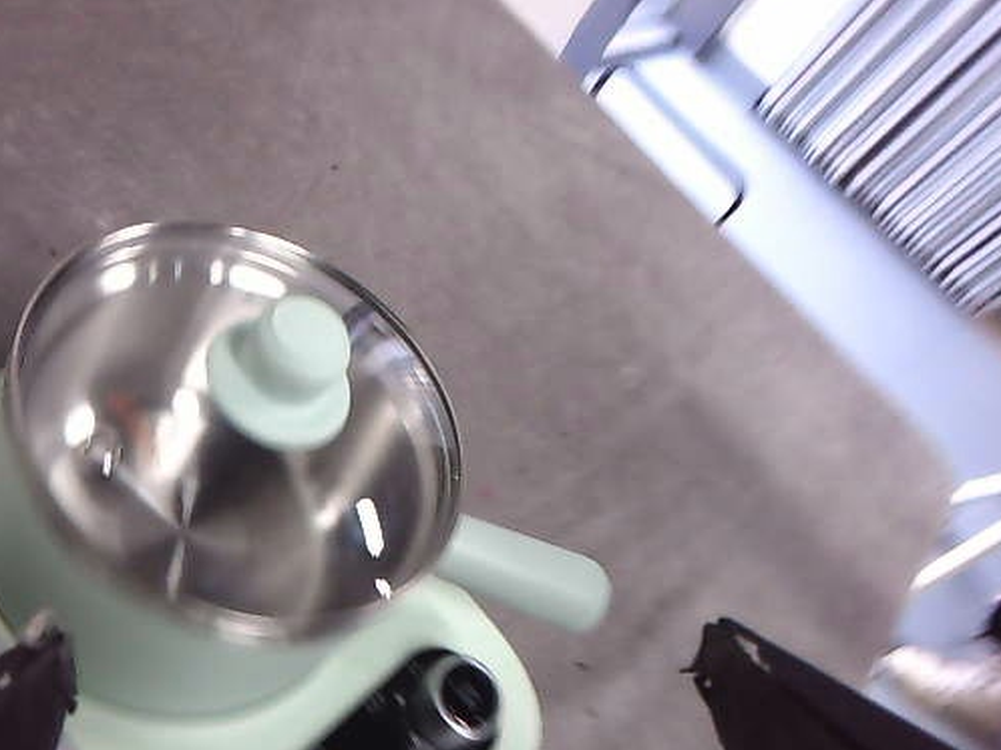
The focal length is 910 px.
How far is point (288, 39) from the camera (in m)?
0.696
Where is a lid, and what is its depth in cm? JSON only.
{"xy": [234, 427], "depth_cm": 28.4}
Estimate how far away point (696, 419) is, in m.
0.669
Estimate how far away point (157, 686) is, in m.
0.300
